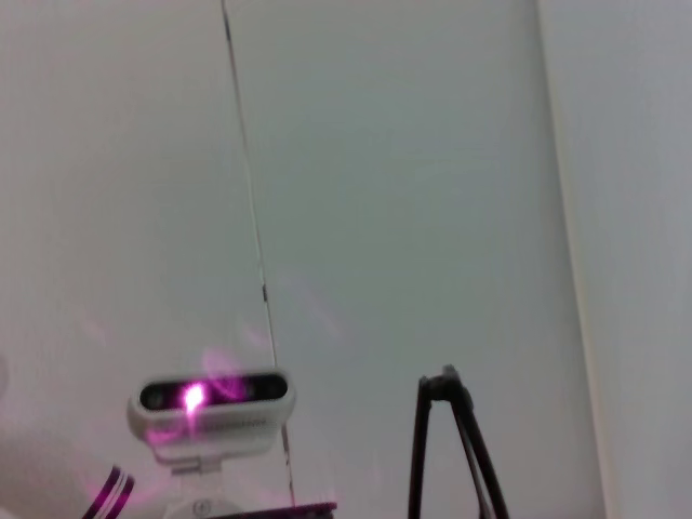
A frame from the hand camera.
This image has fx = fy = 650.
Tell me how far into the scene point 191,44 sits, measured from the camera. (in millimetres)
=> 756 millimetres
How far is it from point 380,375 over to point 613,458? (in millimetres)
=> 287 millimetres
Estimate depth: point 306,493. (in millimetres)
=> 771 millimetres
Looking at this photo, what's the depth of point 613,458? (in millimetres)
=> 771 millimetres
